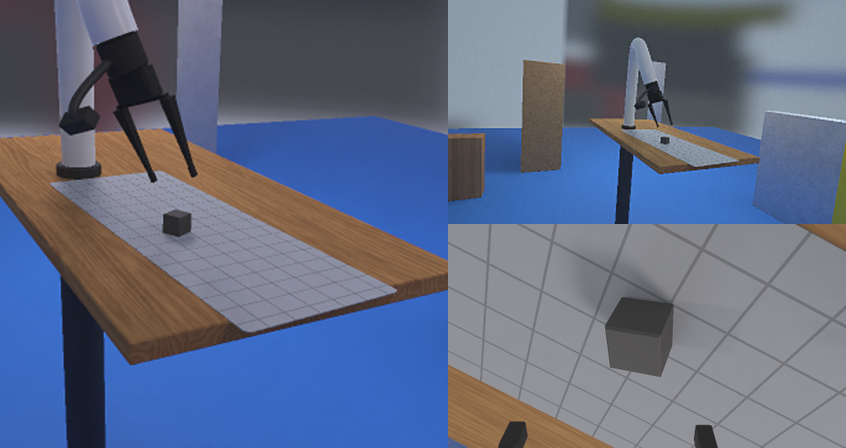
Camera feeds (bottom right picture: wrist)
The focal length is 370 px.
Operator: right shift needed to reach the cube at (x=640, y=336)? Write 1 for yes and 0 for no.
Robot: 1
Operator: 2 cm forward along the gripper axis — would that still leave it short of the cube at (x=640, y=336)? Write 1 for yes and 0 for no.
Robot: 1
